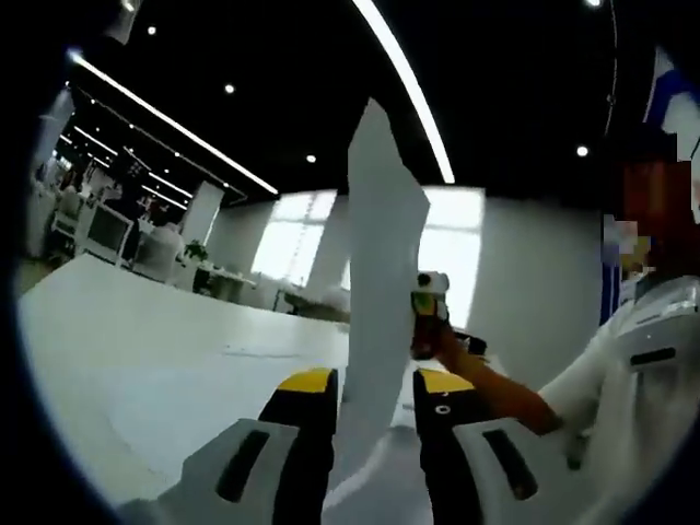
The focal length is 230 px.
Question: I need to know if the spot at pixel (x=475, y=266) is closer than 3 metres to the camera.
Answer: Yes

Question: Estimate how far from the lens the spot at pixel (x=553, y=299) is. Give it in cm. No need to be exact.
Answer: Roughly 189 centimetres

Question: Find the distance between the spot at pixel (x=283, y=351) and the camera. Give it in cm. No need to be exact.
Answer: Roughly 53 centimetres

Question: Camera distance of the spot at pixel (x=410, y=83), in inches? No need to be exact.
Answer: Roughly 53 inches

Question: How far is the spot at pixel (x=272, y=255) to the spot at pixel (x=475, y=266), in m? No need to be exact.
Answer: Roughly 3.49 metres

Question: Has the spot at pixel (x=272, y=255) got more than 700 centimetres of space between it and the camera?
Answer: No

